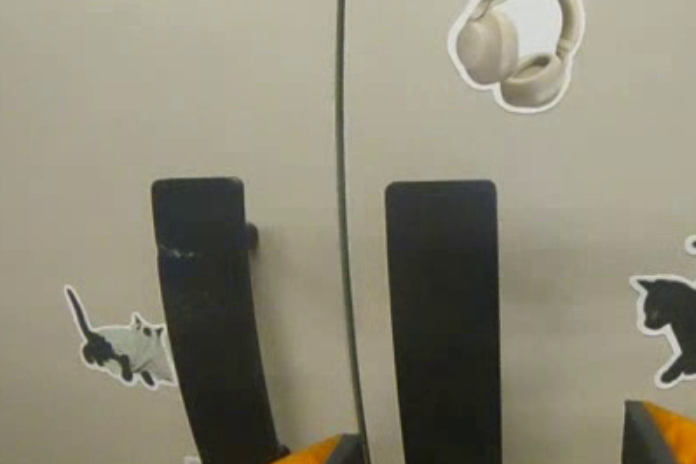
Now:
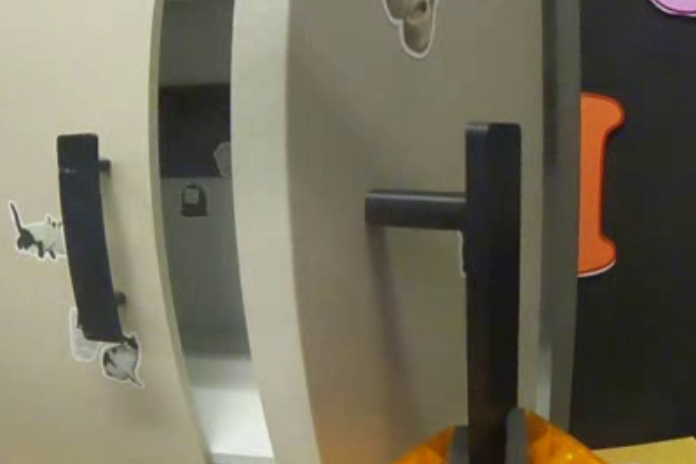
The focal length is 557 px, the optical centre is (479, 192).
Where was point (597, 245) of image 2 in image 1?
out of view
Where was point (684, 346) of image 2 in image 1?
out of view
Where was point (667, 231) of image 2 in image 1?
out of view
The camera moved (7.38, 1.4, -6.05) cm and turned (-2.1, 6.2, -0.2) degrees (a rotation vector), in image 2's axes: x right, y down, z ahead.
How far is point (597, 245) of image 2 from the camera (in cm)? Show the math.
Match in image 1: out of view, so can't triangulate
Depth: about 76.5 cm
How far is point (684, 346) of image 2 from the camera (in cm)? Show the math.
Match in image 1: out of view, so can't triangulate
Depth: about 77.9 cm
